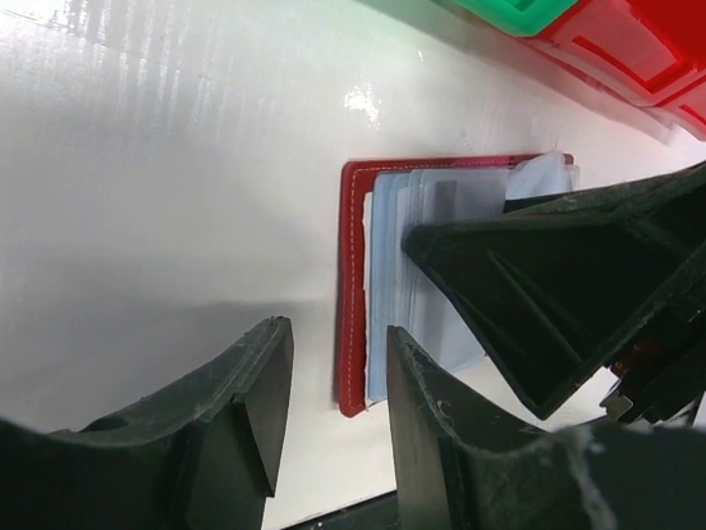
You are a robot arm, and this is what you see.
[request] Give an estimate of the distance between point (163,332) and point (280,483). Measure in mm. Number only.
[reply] 91
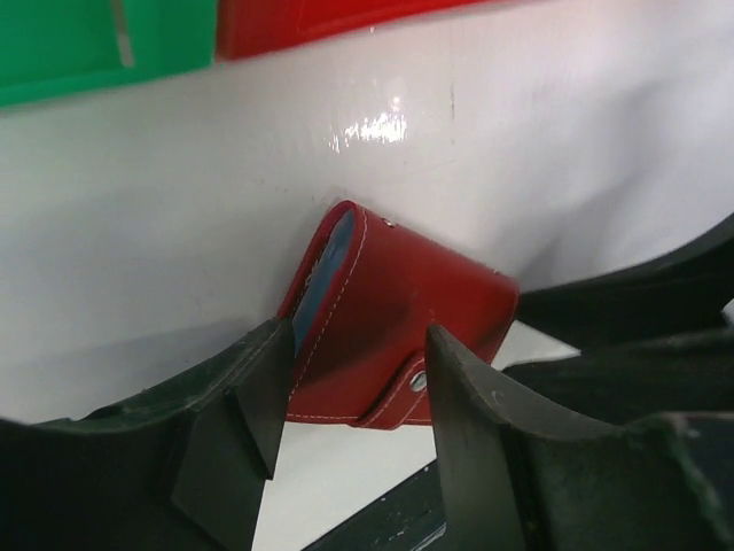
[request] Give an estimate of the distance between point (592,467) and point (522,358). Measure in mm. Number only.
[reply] 235
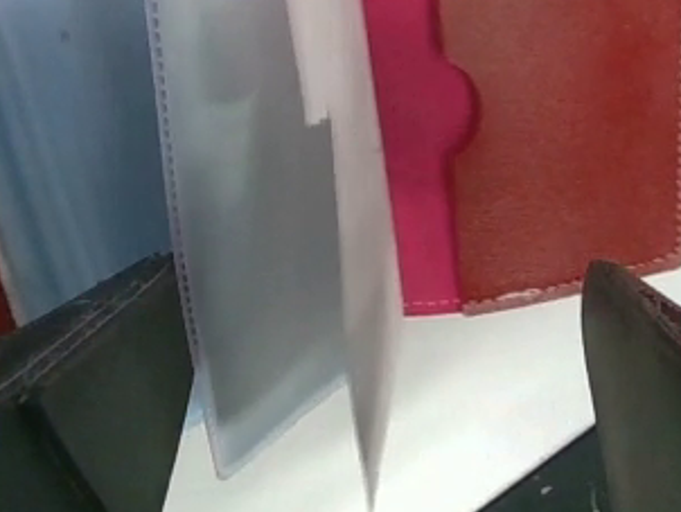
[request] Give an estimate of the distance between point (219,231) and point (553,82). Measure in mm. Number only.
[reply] 78
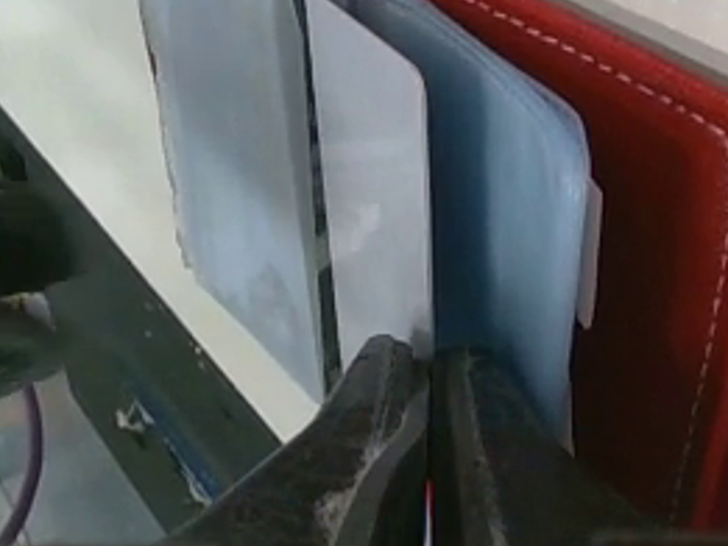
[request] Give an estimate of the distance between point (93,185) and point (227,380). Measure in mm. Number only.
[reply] 83
